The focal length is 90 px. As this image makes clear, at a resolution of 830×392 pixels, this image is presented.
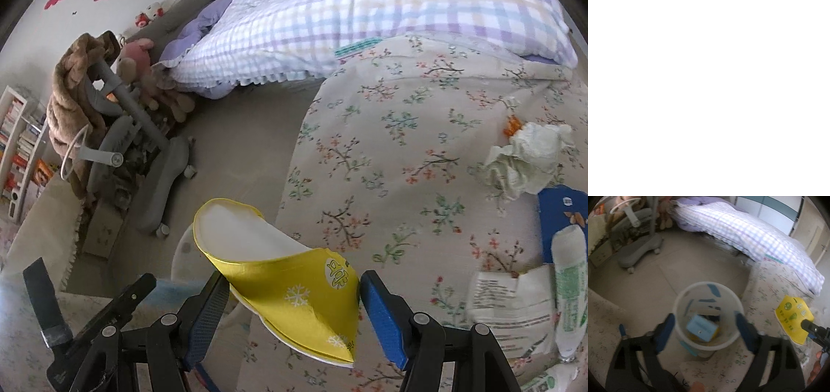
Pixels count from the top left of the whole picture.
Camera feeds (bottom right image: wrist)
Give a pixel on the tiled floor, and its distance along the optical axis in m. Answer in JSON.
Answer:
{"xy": [663, 280], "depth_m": 0.622}

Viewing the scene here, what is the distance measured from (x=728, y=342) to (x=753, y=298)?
154mm

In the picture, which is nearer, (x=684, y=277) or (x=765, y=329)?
(x=765, y=329)

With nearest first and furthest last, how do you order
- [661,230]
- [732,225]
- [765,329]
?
[765,329], [732,225], [661,230]

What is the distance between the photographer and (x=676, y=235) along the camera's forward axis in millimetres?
1026

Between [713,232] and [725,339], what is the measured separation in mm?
692

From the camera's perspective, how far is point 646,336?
0.066 meters

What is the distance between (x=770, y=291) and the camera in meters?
0.268

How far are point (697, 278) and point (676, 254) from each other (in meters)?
0.352

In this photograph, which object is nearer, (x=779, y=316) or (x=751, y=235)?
(x=779, y=316)

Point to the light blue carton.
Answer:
[701,329]

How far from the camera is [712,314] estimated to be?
328mm

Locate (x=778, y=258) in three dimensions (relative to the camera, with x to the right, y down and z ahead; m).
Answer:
(0.391, -0.175, 0.363)

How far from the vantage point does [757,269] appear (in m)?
0.366

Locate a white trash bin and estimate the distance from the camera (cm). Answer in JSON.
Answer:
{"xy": [684, 294], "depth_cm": 24.2}

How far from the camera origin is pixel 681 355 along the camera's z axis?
15.12 inches

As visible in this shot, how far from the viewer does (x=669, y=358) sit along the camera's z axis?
0.363m

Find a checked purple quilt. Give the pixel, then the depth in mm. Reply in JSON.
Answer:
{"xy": [746, 233], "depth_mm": 445}

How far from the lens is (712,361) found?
0.269 m

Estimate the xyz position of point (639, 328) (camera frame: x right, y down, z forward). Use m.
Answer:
(-0.396, 0.224, 0.420)

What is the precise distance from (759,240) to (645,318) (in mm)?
820
